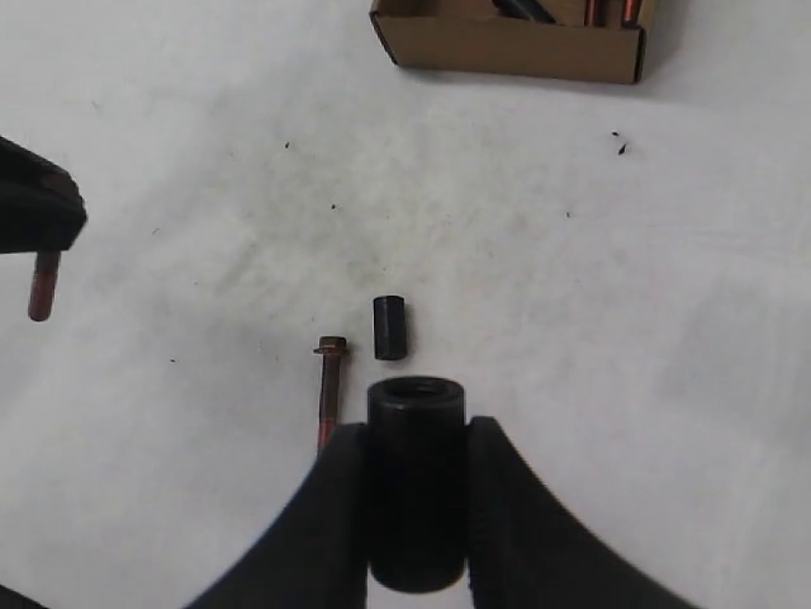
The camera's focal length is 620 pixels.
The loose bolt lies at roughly 14 inches from the camera.
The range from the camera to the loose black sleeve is 14 inches.
